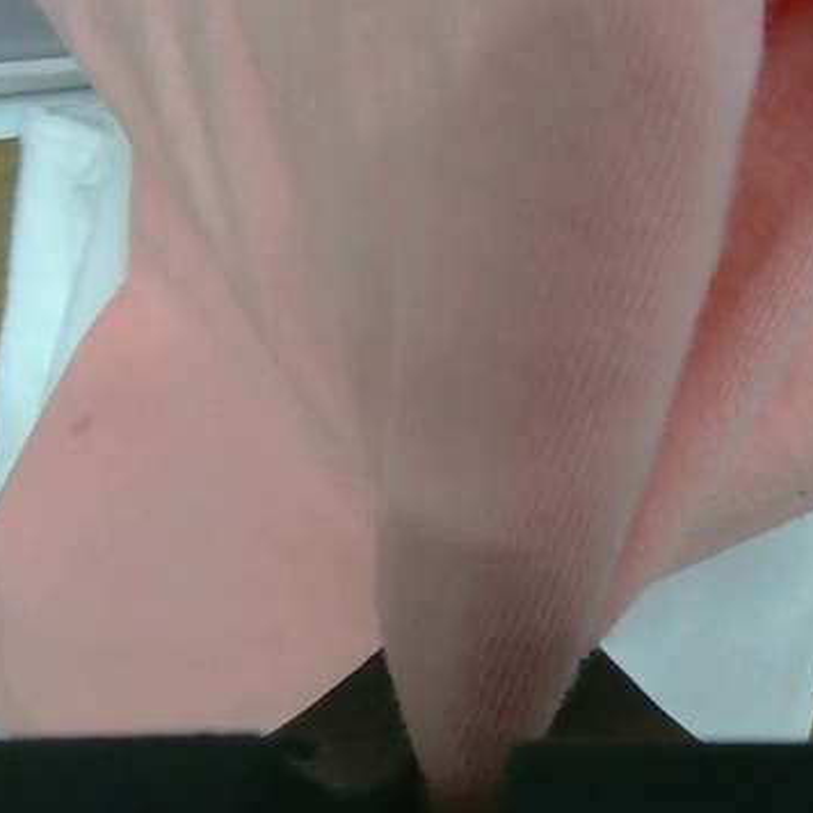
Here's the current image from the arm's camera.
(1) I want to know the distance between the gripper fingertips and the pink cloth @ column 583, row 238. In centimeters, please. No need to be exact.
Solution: 9 cm.
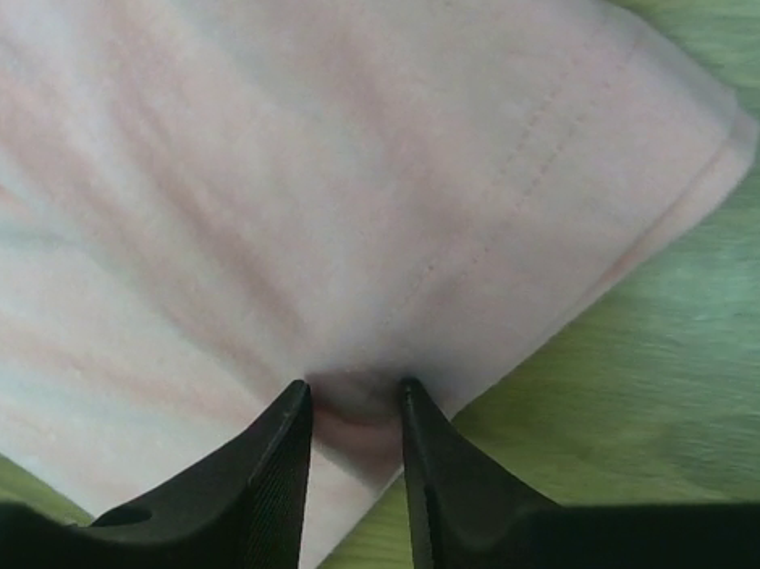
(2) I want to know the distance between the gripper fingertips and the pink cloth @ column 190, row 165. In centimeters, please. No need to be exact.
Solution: 6 cm.
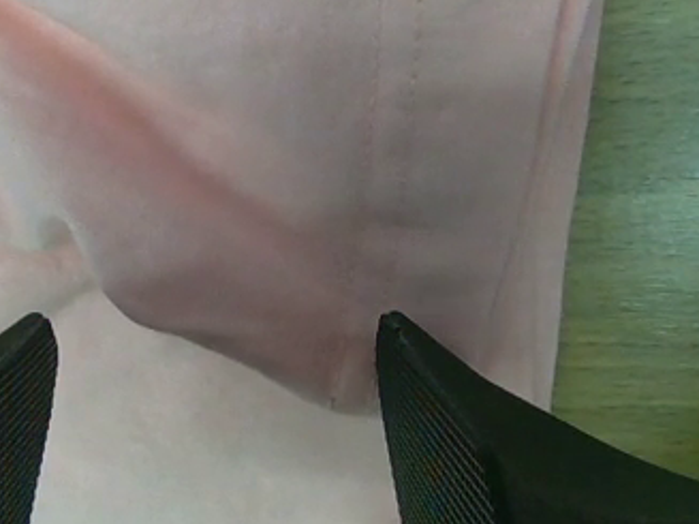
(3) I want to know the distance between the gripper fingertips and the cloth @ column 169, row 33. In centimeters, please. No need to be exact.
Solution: 5 cm.
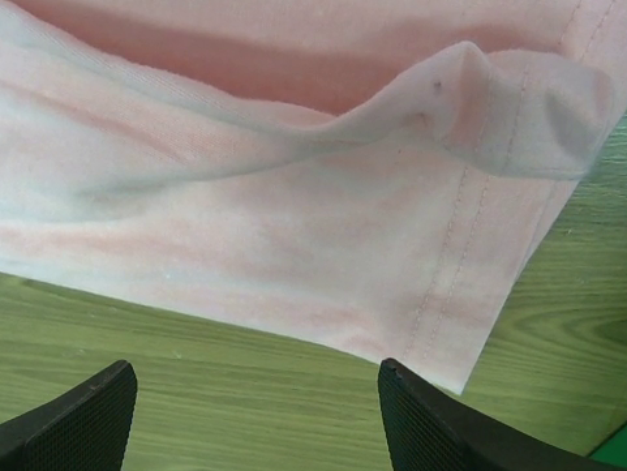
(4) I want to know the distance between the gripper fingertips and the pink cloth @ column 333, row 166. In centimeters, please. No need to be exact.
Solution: 7 cm.
